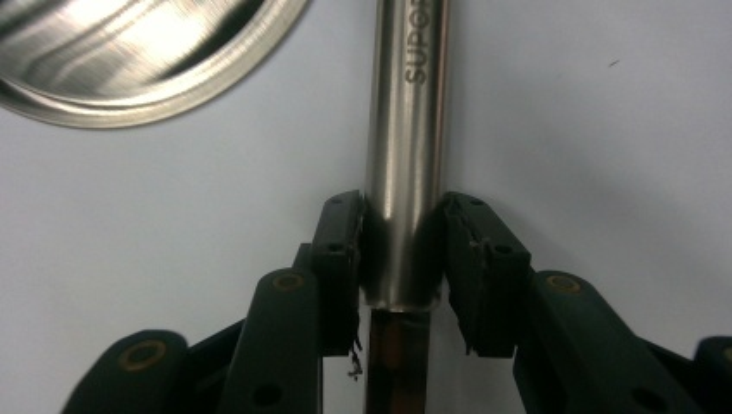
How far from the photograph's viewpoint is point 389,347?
3.48 inches

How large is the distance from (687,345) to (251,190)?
13.9 cm

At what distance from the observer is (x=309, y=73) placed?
0.11 m

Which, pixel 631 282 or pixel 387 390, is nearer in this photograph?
pixel 387 390

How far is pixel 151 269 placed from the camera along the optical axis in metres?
0.12

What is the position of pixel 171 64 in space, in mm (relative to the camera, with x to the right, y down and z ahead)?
(-59, -43, 113)

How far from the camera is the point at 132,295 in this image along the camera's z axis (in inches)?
4.70

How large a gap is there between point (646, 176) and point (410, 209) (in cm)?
7.6

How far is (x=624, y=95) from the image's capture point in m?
0.11

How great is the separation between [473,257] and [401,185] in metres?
0.02

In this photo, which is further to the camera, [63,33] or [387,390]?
[63,33]

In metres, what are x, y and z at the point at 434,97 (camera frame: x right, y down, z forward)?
(0.016, -0.025, 0.087)

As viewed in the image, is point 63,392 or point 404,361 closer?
point 404,361

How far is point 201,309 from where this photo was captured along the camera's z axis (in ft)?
0.39

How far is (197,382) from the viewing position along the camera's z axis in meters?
0.06

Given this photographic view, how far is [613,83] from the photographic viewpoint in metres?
0.11

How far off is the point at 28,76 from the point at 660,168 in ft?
0.63
